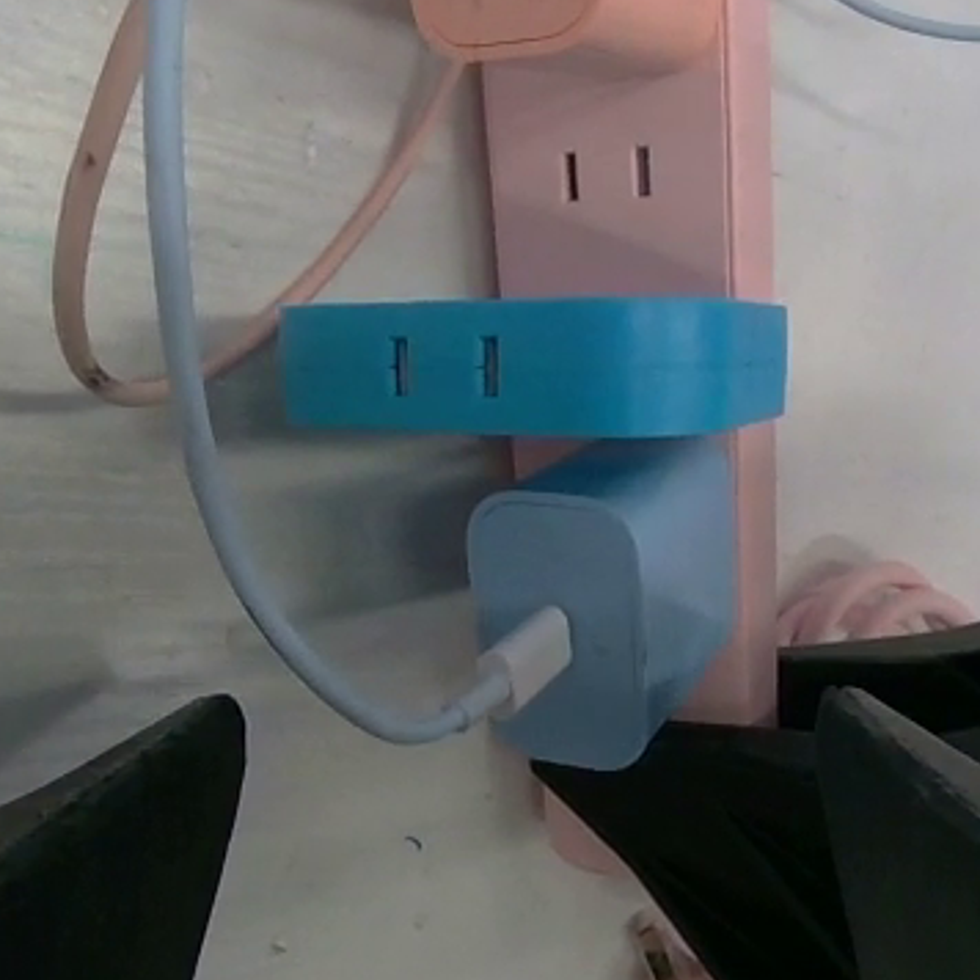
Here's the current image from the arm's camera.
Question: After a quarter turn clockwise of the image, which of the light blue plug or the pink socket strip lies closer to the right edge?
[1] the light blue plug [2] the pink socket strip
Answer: [2] the pink socket strip

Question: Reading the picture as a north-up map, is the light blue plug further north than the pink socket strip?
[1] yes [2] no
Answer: [2] no

